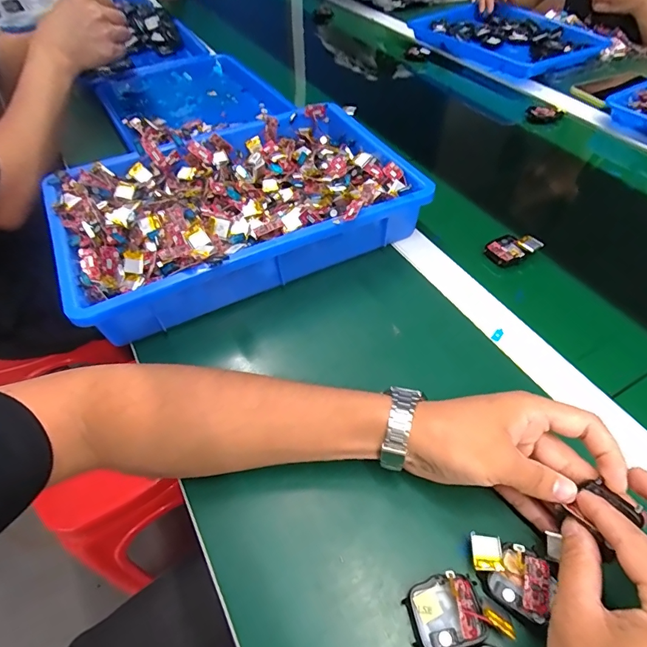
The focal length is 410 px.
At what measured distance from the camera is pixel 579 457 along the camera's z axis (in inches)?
9.89

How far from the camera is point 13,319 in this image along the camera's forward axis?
2.162 feet

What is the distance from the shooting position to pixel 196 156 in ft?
1.680

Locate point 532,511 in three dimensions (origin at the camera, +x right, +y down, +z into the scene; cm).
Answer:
(14.3, 12.9, 26.7)

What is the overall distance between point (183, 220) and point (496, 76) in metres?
0.644

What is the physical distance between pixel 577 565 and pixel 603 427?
0.269 ft

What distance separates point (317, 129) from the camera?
0.561 meters

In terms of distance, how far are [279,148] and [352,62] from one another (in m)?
0.719

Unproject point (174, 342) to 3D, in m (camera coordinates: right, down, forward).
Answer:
(-0.145, 0.020, 0.405)

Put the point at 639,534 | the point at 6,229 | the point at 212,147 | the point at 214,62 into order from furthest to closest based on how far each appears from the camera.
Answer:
the point at 214,62, the point at 6,229, the point at 212,147, the point at 639,534

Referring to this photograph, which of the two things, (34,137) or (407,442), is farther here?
(34,137)

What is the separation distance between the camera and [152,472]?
11.49 inches

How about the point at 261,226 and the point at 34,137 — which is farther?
the point at 34,137

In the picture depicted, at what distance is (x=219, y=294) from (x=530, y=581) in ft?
1.104

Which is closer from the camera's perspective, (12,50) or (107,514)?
(107,514)

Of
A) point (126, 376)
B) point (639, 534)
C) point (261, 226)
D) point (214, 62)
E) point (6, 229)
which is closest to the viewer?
point (639, 534)

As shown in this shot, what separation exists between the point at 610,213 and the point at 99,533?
1.383 meters

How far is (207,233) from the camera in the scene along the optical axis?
412 mm

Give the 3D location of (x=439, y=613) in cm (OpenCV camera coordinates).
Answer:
(7.3, 18.3, 24.3)

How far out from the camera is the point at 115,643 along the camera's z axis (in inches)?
16.79

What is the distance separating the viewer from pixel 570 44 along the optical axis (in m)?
0.763

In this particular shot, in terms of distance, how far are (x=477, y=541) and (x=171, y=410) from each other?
22.0 cm

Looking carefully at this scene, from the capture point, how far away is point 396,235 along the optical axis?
459 millimetres
